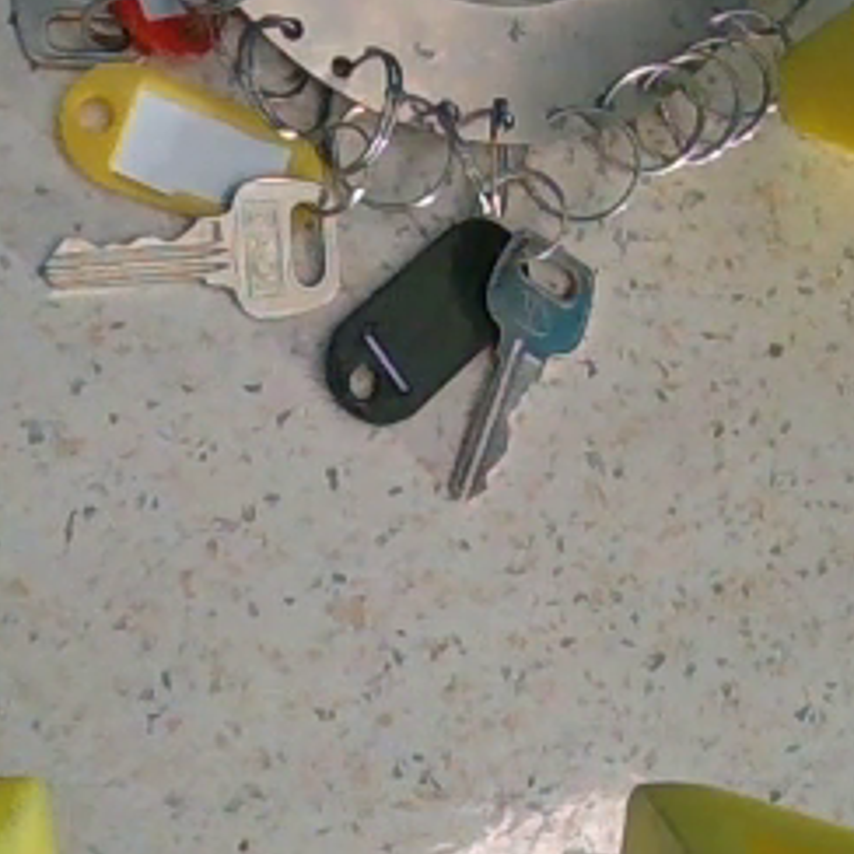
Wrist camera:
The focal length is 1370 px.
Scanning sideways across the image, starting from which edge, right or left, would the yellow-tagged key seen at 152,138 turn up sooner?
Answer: Left.
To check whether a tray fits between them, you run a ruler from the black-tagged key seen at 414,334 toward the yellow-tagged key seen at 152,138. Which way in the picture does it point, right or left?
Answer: Left.
